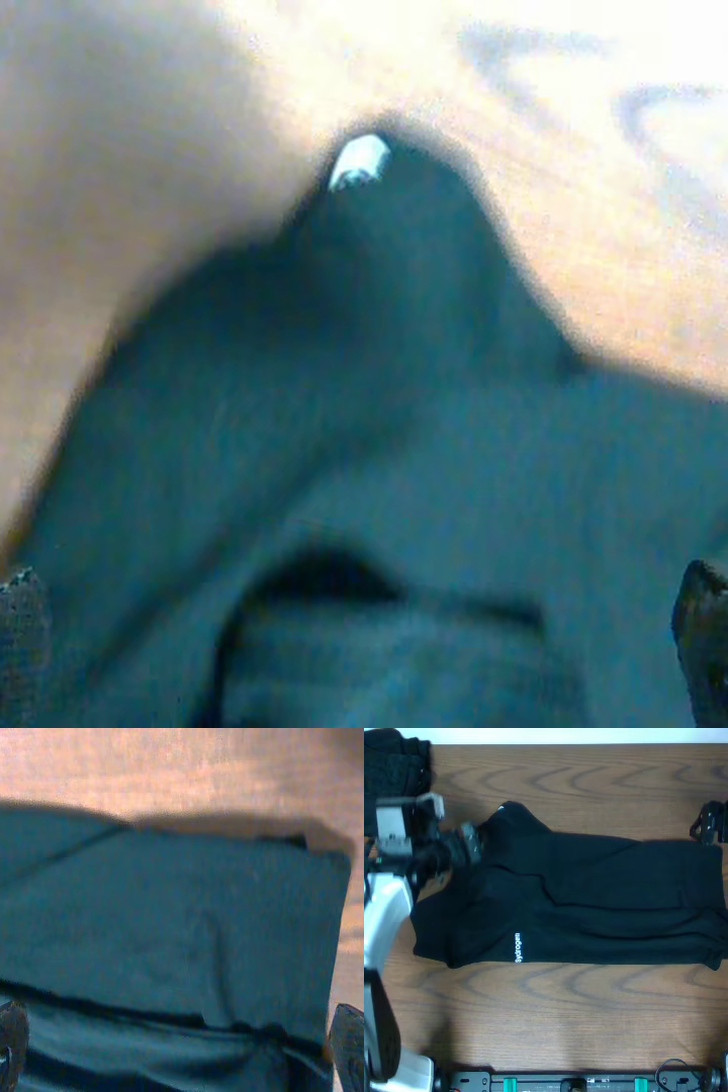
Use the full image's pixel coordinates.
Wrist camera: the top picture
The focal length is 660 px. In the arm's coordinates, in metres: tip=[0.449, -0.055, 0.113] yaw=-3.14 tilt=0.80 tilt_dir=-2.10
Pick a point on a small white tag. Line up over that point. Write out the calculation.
Small white tag: at (359, 164)
Going straight down, the gripper lands at: (164, 547)
Offset right in the image ≈ 0.062 m
Offset up in the image ≈ 0.140 m
Image right, in the arm's axes = (cos(yaw), sin(yaw)) = (cos(-3.14), sin(-3.14)) = (-1.000, -0.002)
Image up, in the arm's axes = (-sin(yaw), cos(yaw)) = (0.002, -1.000)
Move = offset right · image right + offset up · image up = 0.062 · (-1.000, -0.002) + 0.140 · (0.002, -1.000) = (-0.062, -0.140) m
New position = tip + move = (0.449, -0.055) + (-0.062, -0.140) = (0.387, -0.195) m
Distance to move = √((-0.062)² + (-0.140)²) = 0.153 m
Lined up before the move (within 0.02 m)? 0.153 ≥ 0.02, so no
